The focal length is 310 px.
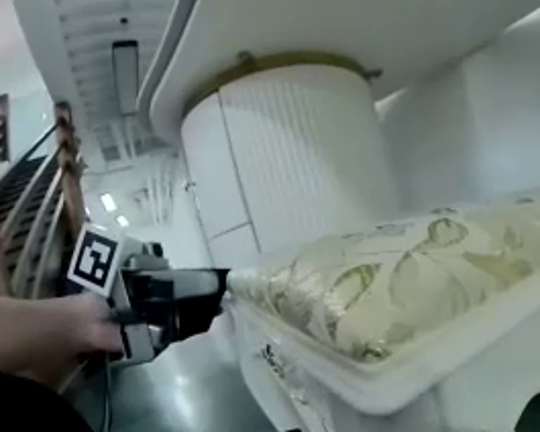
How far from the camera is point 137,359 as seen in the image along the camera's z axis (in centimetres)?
33.4

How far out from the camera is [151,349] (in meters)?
0.335

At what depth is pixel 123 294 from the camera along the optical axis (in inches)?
12.99

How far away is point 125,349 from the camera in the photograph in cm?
33.7

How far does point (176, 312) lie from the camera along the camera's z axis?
352mm

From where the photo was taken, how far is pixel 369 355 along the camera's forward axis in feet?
0.261
